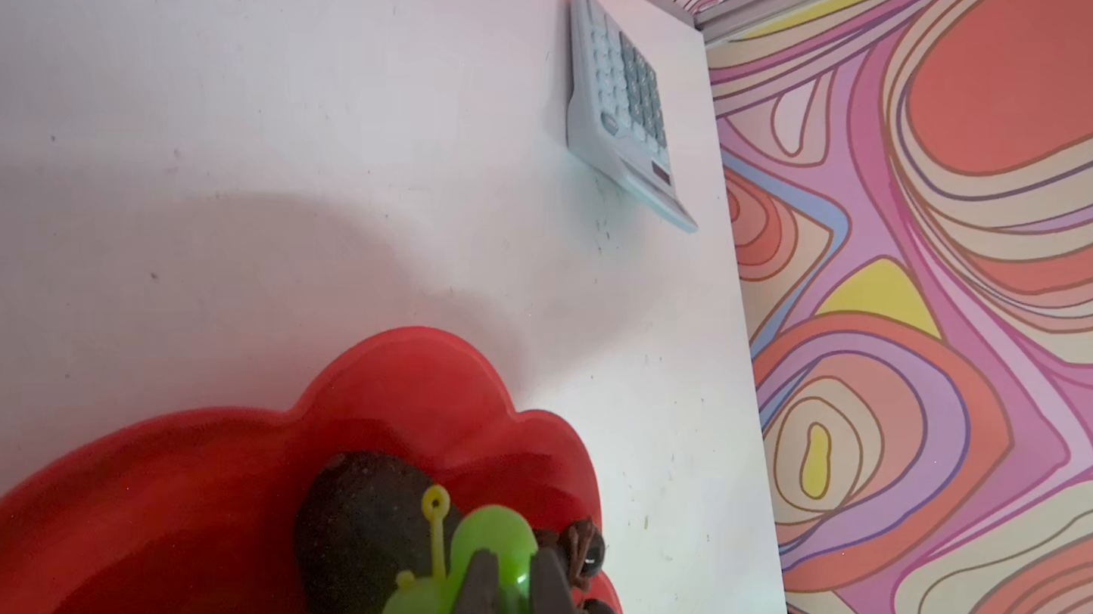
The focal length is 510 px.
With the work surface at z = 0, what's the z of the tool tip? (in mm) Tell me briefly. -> To bring its tips level with the work surface, the hand must descend 105 mm.
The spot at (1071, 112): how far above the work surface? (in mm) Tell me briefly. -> Relative to the work surface, the height of the spot at (1071, 112) is 285 mm.
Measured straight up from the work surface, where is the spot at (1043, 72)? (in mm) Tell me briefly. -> Measured up from the work surface, the spot at (1043, 72) is at 270 mm.
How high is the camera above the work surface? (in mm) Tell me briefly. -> The lens's height over the work surface is 170 mm.
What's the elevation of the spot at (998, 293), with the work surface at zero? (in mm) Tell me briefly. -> Measured up from the work surface, the spot at (998, 293) is at 224 mm.
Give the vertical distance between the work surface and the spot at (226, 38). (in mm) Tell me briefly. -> Measured up from the work surface, the spot at (226, 38) is at 0 mm.
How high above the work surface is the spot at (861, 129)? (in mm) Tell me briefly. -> Measured up from the work surface, the spot at (861, 129) is at 132 mm.
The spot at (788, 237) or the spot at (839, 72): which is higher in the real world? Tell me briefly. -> Of the spot at (788, 237) and the spot at (839, 72), the spot at (839, 72) is higher.
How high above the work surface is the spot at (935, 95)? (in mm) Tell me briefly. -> Relative to the work surface, the height of the spot at (935, 95) is 195 mm.
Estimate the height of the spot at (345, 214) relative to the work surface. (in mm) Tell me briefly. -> The spot at (345, 214) is 0 mm above the work surface.
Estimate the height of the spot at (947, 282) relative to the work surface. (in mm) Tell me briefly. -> Relative to the work surface, the height of the spot at (947, 282) is 187 mm.
